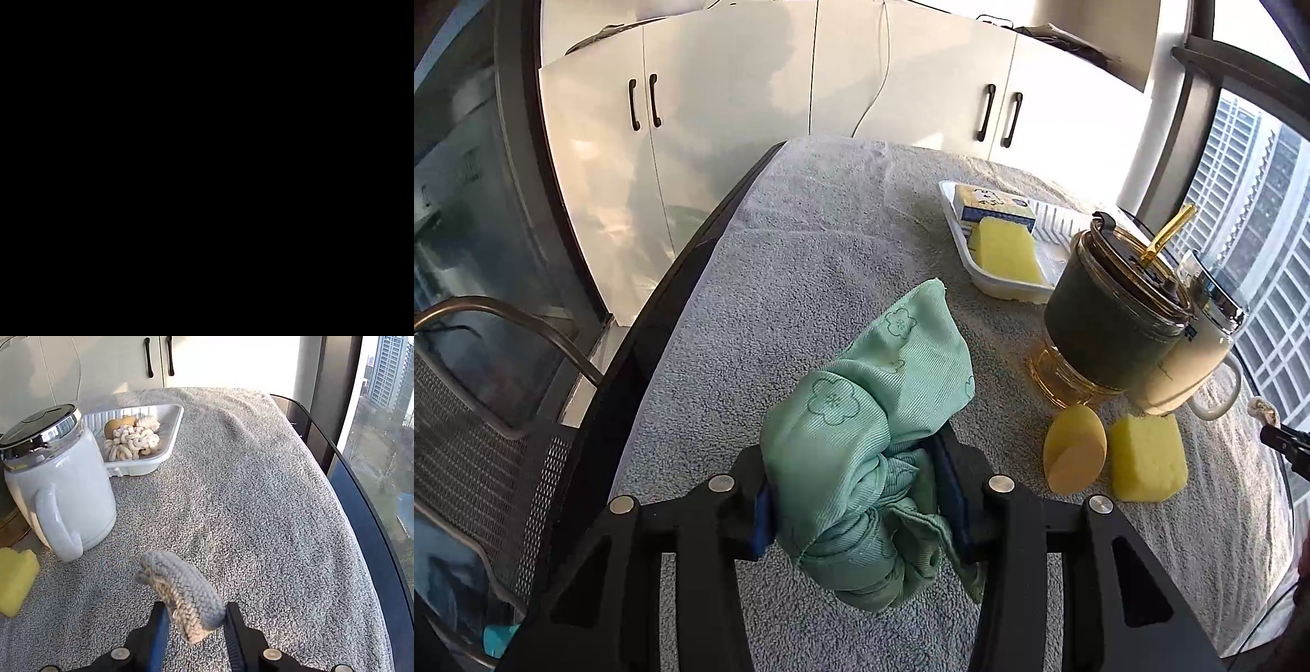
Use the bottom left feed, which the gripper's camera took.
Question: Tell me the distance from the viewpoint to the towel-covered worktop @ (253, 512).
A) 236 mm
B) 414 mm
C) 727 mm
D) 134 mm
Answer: A

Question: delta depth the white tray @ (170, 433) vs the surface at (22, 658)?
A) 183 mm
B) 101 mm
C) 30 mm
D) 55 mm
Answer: A

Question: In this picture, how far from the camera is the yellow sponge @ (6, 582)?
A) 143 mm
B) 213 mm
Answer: A

